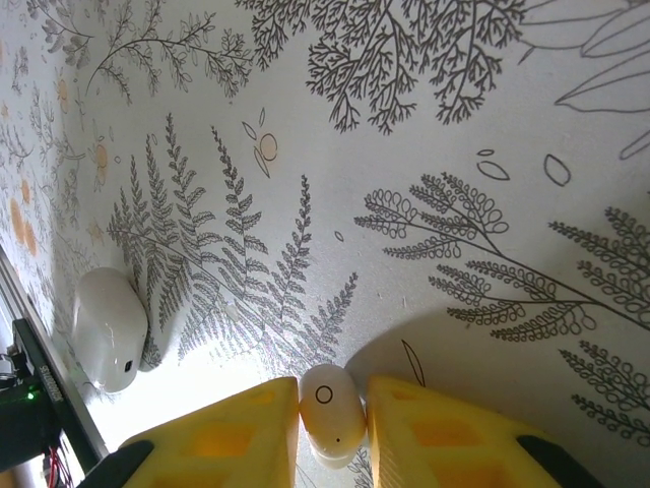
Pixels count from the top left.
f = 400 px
[request] Find the tabletop. Give the pixel, then the depth in millimeters. Write 'can't see it' for anything that's not in the picture.
[reply] (427,153), 79 mm
